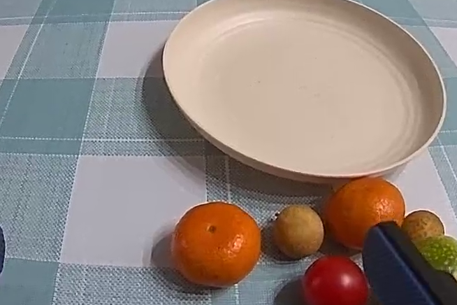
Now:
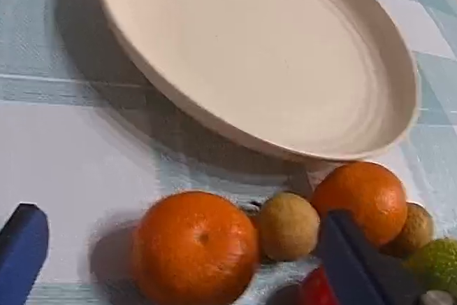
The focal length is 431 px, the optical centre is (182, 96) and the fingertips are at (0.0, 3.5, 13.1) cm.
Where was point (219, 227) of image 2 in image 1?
[225, 224]
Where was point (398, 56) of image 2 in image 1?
[431, 85]
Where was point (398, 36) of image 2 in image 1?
[431, 67]
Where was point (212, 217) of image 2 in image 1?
[221, 217]
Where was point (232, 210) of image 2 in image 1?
[236, 212]
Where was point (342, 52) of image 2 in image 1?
[381, 90]
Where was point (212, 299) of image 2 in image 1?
[220, 278]
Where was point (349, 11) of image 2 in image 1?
[393, 54]
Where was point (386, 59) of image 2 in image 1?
[423, 90]
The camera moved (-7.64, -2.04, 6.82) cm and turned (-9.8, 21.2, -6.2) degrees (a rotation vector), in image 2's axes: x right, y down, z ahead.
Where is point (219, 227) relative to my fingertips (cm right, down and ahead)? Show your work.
Same point in image 1: (225, 224)
Lens distortion: small
Without the rotation = (225, 224) rotated by (9.8, -21.2, 6.2) degrees = (53, 145)
Disparity in x = 53 - 219 = -166 px
Pixels from centre = 53 - 182 = -129 px
Depth = (focal length * move right - pixels from centre * move ahead) / disparity = (431 * (-7.64) - (-129) * 6.82) / (-166) = (-3292.84 - (-879.78)) / (-166) = -2413.06 / (-166) = 14.5 cm
Right of the camera ≈ 1.3 cm
Down from the camera ≈ 4.6 cm
Offset = (right, down, depth) - fingertips = (1.3, 4.6, 14.5) - (0.0, 3.5, 13.1) = (1.3, 1.1, 1.4) cm
Would the fingertips close on that exact spot? maybe
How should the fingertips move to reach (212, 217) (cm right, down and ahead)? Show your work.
Same point in image 1: (221, 217)
Lens distortion: small
Without the rotation = (221, 217) rotated by (9.8, -21.2, 6.2) degrees = (50, 138)
Disparity in x = 50 - 212 = -162 px
Pixels from centre = 50 - 182 = -132 px
Depth = (focal length * move right - pixels from centre * move ahead) / disparity = (431 * (-7.64) - (-132) * 6.82) / (-162) = (-3292.84 - (-900.24)) / (-162) = -2392.6 / (-162) = 14.8 cm
Right of the camera = (x - centre x) * depth / focal length = (212 - 182) * 14.8 / 431 = 1.0 cm
Down from the camera = (y - centre y) * depth / focal length = (217 - 96) * 14.8 / 431 = 4.2 cm
Offset = (right, down, depth) - fingertips = (1.0, 4.2, 14.8) - (0.0, 3.5, 13.1) = (1.0, 0.7, 1.7) cm
Would the fingertips close on that exact spot? maybe
